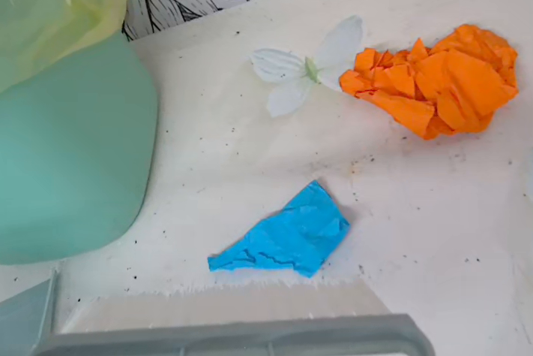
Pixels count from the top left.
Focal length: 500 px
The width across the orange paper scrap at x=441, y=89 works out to 10 cm.
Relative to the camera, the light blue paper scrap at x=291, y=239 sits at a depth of 35 cm.
